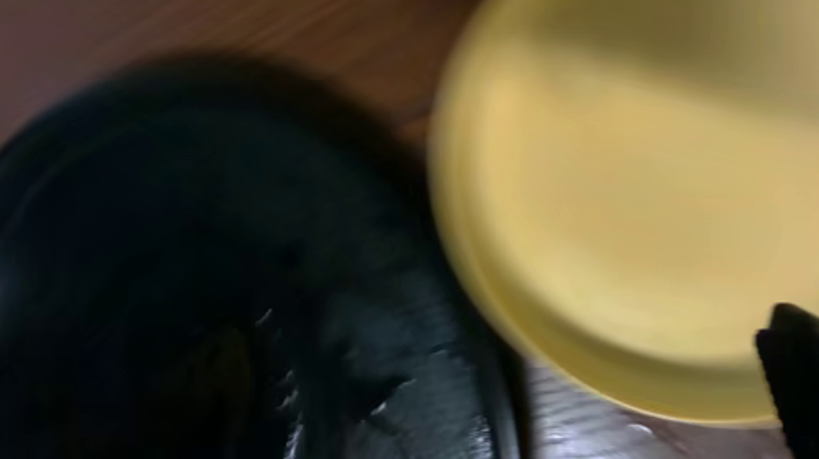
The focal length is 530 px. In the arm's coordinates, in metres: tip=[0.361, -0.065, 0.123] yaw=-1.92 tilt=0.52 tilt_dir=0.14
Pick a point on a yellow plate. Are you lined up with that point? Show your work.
Yellow plate: at (721, 149)
Spot straight below the gripper: (572, 257)
Offset right in the image ≈ 0.056 m
Offset up in the image ≈ 0.044 m
Image right, in the arm's axes = (cos(yaw), sin(yaw)) = (cos(-1.92), sin(-1.92)) = (-0.342, -0.940)
Image up, in the arm's axes = (-sin(yaw), cos(yaw)) = (0.940, -0.342)
Move = offset right * image right + offset up * image up = 0.056 * (-0.342, -0.940) + 0.044 * (0.940, -0.342) = (0.022, -0.068) m
Target = tip + move = (0.361, -0.065) + (0.022, -0.068) = (0.383, -0.133) m
Distance to move = sqrt(0.022^2 + (-0.068)^2) = 0.071 m
Lined up (within 0.02 m)? 0.071 >= 0.02, so no
